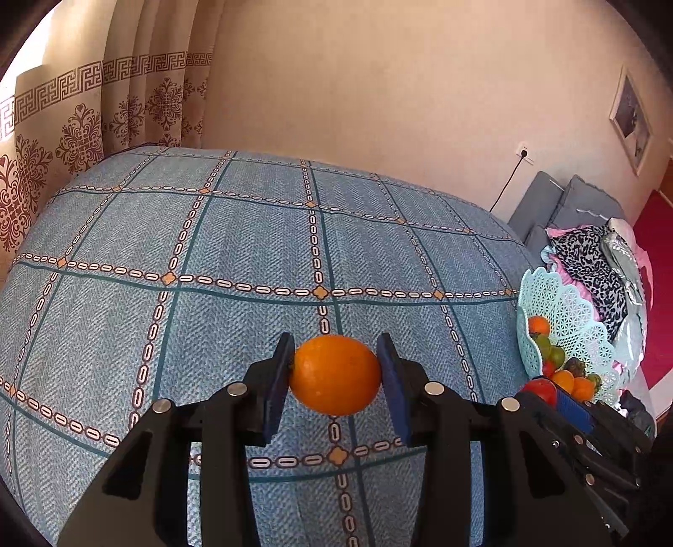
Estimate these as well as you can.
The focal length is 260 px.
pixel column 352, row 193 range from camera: 14 inches
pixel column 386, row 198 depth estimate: 15 inches
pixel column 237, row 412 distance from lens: 3 inches
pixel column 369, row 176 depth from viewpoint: 17 inches
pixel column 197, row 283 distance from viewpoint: 7 inches
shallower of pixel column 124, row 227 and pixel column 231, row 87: pixel column 124, row 227
